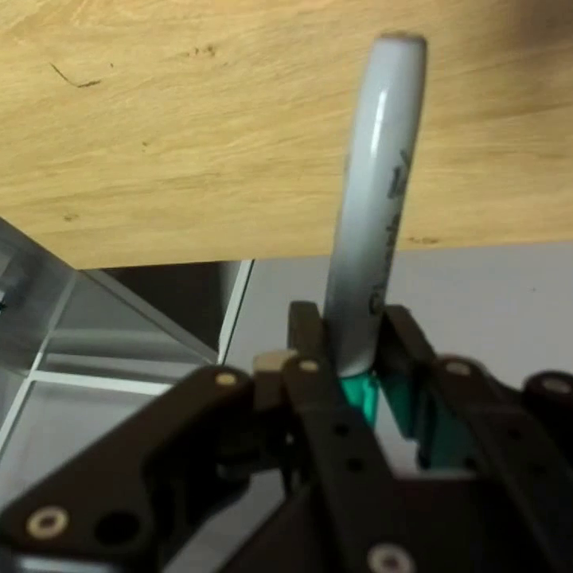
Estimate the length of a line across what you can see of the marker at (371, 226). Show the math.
True size ≈ 1.4 cm
Edges: (336, 221), (397, 231)
Apparent size = √((397 - 336)² + (231 - 221)²) = 62 px
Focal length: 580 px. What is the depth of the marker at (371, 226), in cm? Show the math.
Depth = focal length × true size / apparent size = 580 × 1.4 / 62 = 13.1 cm
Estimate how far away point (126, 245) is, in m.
0.679
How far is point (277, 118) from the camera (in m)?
0.424
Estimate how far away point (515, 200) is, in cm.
42.9
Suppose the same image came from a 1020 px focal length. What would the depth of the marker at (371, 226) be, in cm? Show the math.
Depth = focal length × true size / apparent size = 1020 × 1.4 / 62 = 23.0 cm
